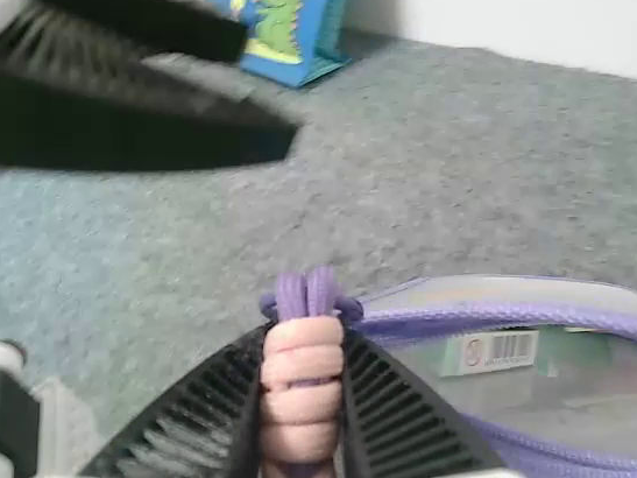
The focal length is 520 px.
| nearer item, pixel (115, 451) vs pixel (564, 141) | pixel (115, 451) |
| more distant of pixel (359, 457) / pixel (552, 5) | pixel (552, 5) |
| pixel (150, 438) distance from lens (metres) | 0.09 |
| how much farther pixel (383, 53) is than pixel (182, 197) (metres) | 0.12 |
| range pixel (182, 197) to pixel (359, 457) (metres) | 0.41 |
